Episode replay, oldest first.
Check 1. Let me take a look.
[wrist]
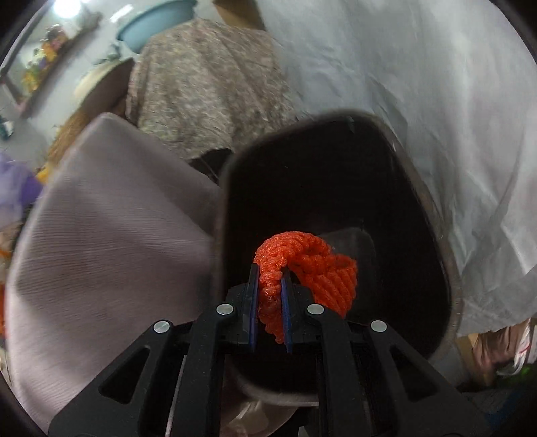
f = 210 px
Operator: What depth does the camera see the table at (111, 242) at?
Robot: Approximately 10.2 cm
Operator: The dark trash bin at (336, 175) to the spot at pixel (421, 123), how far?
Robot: Approximately 15.4 cm
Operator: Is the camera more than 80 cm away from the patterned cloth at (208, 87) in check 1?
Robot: No
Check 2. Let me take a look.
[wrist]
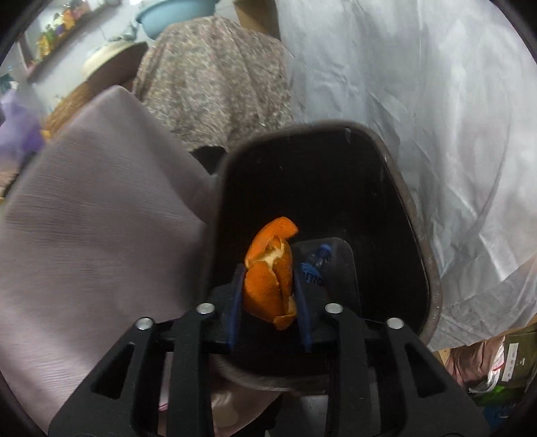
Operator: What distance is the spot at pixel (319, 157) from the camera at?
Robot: Approximately 29.7 cm
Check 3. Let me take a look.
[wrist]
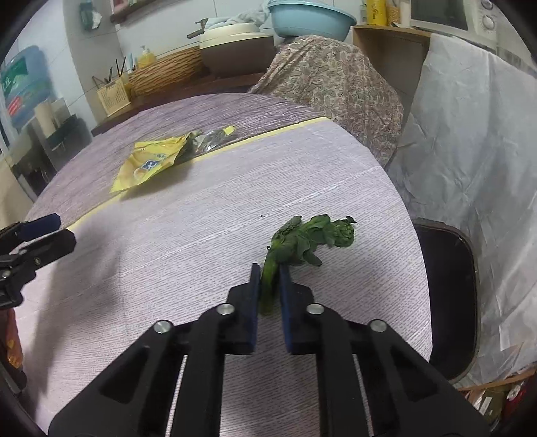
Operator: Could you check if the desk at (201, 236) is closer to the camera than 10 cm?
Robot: No
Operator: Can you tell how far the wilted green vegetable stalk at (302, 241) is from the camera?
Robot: Approximately 12.8 cm
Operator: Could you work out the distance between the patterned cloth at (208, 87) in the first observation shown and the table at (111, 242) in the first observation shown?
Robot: Approximately 64.3 cm
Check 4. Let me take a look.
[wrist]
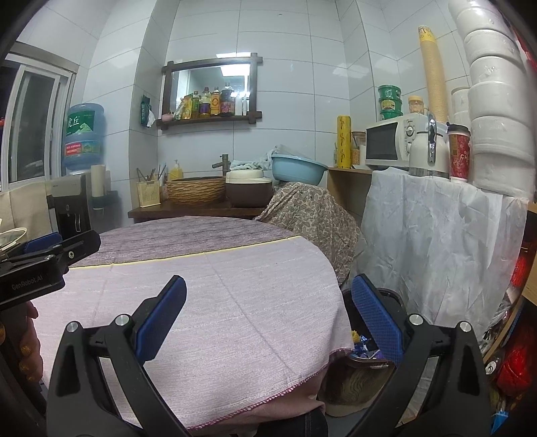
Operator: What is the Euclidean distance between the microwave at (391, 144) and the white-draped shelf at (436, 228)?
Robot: Approximately 54.0 cm
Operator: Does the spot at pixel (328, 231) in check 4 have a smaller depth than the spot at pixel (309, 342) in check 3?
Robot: No
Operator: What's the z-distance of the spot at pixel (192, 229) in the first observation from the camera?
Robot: Approximately 17.9 cm
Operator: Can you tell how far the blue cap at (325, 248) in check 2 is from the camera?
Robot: Approximately 46.2 cm
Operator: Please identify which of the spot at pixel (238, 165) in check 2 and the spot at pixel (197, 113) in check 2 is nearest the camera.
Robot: The spot at pixel (238, 165) in check 2
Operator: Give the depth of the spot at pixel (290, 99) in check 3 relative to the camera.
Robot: Approximately 60.5 cm
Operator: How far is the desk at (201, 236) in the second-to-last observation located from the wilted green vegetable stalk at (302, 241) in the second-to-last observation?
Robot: Approximately 7.8 cm
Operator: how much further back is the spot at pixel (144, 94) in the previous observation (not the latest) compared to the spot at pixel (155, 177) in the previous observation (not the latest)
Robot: Approximately 39.1 cm
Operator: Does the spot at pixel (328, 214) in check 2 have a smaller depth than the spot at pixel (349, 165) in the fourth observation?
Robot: Yes
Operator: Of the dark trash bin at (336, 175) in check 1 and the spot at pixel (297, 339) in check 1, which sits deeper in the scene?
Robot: The dark trash bin at (336, 175) in check 1
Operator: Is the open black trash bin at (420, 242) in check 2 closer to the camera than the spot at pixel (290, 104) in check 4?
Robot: Yes
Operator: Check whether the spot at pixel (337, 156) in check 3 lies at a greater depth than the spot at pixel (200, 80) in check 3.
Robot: No
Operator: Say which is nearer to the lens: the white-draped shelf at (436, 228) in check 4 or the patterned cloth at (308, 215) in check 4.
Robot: The white-draped shelf
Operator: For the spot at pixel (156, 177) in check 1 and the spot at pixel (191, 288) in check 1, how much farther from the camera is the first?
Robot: Approximately 3.7 cm
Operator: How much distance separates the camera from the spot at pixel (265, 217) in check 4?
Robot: Approximately 103.2 cm
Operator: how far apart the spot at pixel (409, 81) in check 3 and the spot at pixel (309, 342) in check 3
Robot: Approximately 107.9 cm
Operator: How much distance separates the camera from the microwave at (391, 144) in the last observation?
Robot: Approximately 82.2 cm
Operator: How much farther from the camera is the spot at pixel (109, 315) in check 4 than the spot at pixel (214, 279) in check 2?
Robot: 4.0 cm
